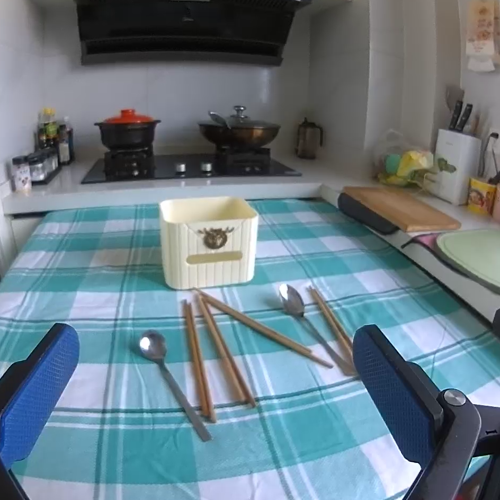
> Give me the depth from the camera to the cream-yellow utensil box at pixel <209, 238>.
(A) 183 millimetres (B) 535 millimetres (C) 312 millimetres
B
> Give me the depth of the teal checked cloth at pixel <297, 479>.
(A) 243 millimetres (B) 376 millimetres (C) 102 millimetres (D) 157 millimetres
A
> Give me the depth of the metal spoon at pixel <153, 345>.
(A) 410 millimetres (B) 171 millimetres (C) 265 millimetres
A
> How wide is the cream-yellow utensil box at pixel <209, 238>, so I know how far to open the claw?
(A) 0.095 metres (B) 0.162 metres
B
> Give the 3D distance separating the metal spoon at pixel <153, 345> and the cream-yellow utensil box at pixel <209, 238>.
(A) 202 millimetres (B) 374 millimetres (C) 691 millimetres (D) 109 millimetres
A
